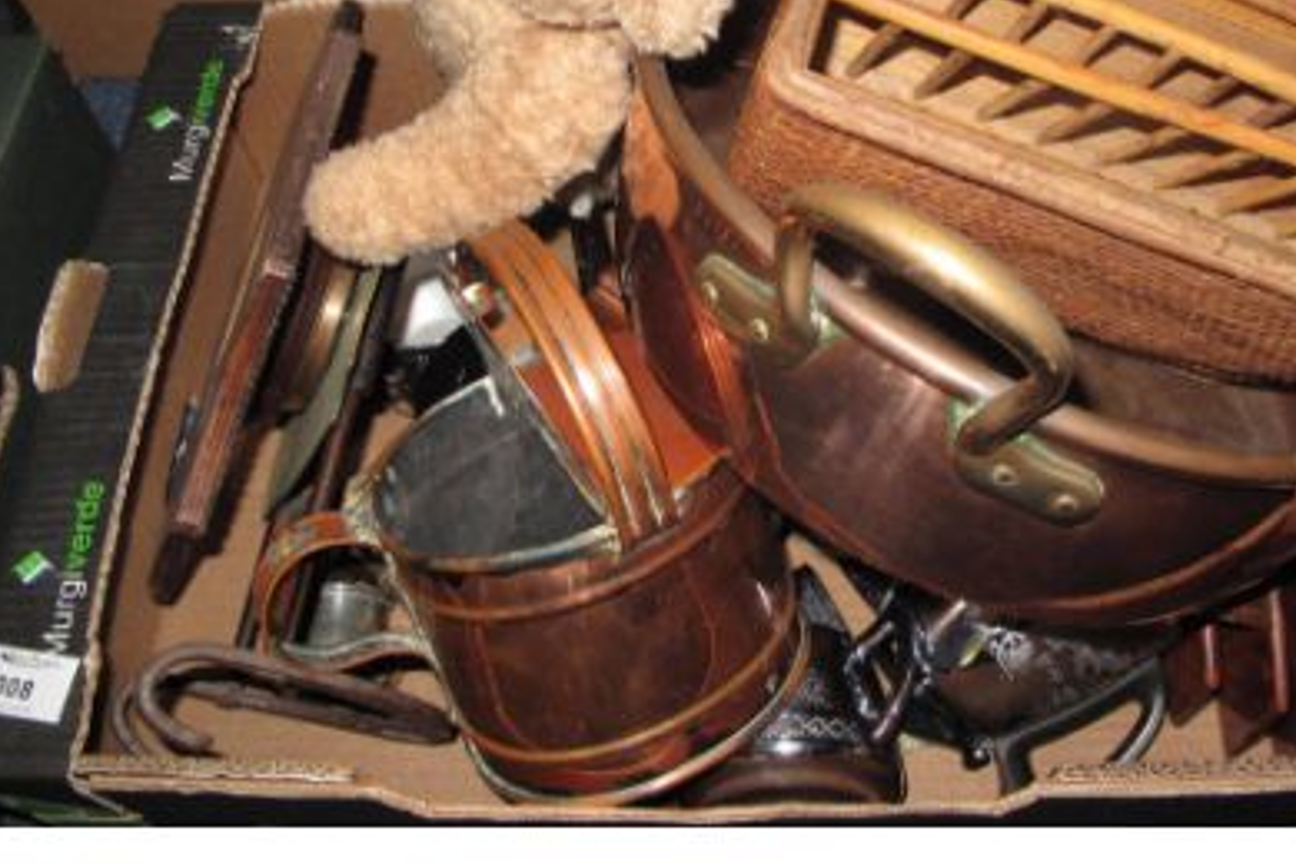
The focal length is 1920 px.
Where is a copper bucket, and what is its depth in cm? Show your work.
Position in the image: (968, 387)
Opposite edges: (623, 214), (1294, 553)
Apparent span = √((1294 − 623)² + (553 − 214)²) = 752 px
Actual span ≈ 29.3 cm
Distance = focal length × actual span / apparent span = 1920 × 29.3 / 752 = 74.8 cm
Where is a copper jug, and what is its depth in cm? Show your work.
Position in the image: (569, 553)
Opposite edges: (450, 274), (676, 785)
Apparent span = √((676 − 450)² + (785 − 274)²) = 559 px
Actual span ≈ 25.2 cm
Distance = focal length × actual span / apparent span = 1920 × 25.2 / 559 = 86.6 cm
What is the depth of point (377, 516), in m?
0.868
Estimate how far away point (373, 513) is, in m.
0.868
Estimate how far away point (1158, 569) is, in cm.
77.1
